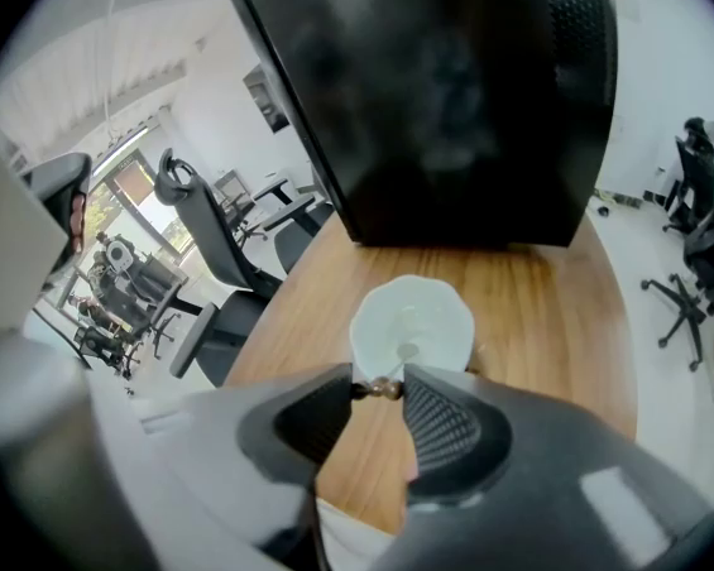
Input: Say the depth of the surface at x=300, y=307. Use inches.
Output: 13.2 inches
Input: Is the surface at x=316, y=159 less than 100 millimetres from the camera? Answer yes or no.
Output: No
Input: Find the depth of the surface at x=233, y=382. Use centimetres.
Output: 29.5 centimetres
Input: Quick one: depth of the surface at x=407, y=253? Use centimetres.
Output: 31.7 centimetres
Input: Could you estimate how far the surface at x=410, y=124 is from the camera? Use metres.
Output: 0.155 metres
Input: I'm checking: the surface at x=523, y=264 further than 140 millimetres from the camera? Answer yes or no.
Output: Yes
